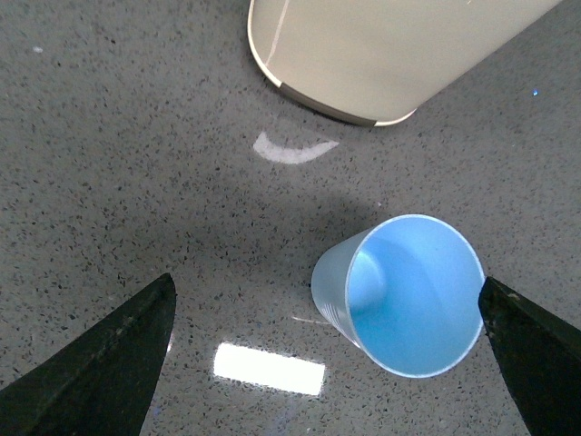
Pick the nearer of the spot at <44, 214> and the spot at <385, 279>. the spot at <44, 214>
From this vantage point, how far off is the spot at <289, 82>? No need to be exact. 23 cm
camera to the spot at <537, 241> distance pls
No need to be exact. 30 cm
